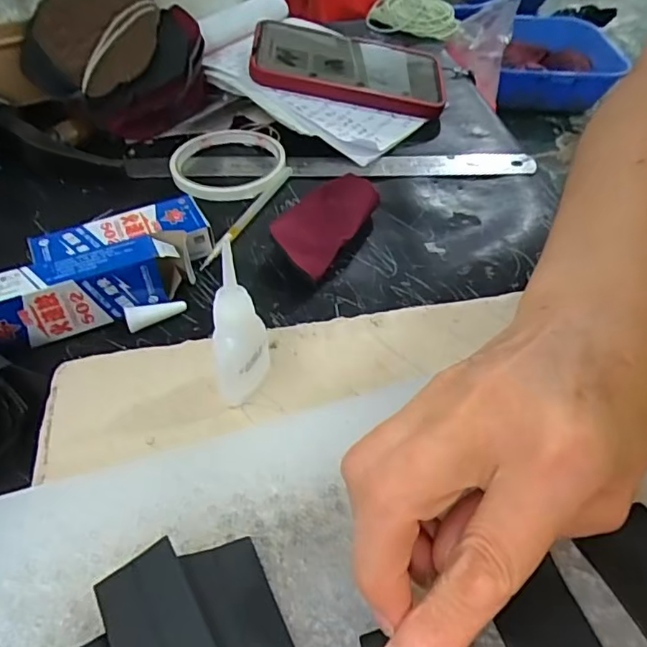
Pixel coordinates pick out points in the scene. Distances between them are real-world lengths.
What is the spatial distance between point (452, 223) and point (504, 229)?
0.113ft

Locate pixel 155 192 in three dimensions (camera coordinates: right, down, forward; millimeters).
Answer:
(-129, -100, 435)

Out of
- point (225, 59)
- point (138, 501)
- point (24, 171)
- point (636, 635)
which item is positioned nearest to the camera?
point (636, 635)

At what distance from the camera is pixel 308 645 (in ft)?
0.565

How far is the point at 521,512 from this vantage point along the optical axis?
0.499ft

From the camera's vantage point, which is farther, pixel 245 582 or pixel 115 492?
pixel 115 492

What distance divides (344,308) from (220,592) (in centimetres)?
19.1

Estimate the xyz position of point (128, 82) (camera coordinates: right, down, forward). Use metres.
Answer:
(-0.147, -0.181, 0.427)

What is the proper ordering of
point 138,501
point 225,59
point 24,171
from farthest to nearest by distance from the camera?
point 225,59, point 24,171, point 138,501

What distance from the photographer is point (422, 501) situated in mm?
149

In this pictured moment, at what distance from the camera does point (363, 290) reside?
0.346m

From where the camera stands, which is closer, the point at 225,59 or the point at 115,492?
the point at 115,492

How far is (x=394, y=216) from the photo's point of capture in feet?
1.315

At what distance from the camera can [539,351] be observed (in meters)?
0.184

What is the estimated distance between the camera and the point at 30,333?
309 mm

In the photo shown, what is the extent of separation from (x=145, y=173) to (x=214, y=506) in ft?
1.024

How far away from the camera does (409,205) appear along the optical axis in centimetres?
40.9

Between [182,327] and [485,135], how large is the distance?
308mm

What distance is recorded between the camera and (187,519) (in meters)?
0.200

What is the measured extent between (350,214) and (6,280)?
206 millimetres

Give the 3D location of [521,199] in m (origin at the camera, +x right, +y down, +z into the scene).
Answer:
(0.142, -0.089, 0.406)

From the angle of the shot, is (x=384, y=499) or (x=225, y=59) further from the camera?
(x=225, y=59)

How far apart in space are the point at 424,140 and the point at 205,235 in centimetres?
21.6
